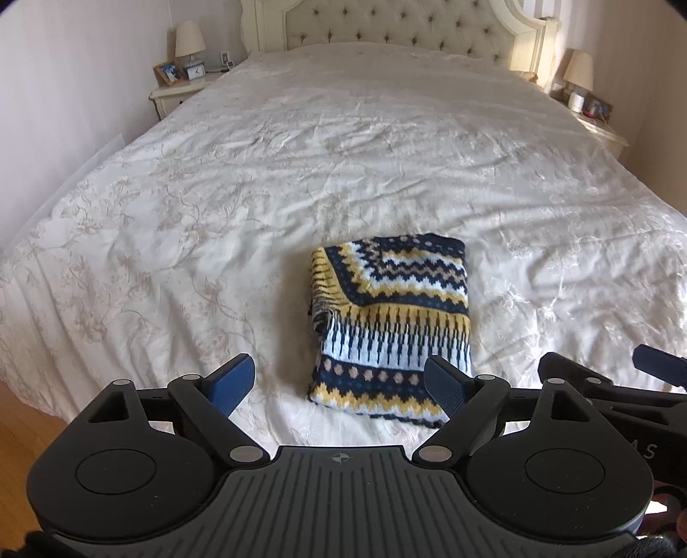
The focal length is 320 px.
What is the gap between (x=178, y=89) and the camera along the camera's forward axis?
1.363 m

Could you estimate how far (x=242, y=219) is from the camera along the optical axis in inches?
19.54

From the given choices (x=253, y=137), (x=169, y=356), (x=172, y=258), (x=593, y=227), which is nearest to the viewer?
(x=169, y=356)

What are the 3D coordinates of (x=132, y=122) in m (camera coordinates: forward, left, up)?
(1.348, 1.186, 0.950)

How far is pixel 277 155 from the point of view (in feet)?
2.097

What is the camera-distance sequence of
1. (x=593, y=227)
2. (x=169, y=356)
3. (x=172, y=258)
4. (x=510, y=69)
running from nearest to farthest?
(x=169, y=356) → (x=172, y=258) → (x=593, y=227) → (x=510, y=69)

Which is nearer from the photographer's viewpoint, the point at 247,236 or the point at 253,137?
the point at 247,236

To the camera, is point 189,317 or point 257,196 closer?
point 189,317

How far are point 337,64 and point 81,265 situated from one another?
1.291 m

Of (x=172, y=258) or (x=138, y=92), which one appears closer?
(x=172, y=258)

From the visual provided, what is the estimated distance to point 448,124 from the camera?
794mm

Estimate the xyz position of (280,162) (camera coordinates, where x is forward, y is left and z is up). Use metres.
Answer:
(0.619, 0.126, 0.261)

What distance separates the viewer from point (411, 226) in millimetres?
494

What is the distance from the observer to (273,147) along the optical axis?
66.6cm

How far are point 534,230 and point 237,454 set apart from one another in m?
0.593

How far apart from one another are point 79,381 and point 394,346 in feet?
1.336

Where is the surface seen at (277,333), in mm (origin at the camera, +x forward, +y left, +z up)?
(371, 75, -53)

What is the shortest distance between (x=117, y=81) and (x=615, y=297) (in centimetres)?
215.3

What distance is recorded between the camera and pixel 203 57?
1497 mm

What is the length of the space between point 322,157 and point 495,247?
393 millimetres

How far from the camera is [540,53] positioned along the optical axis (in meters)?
1.143

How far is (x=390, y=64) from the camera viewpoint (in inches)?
44.65

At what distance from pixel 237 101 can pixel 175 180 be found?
1.650 feet
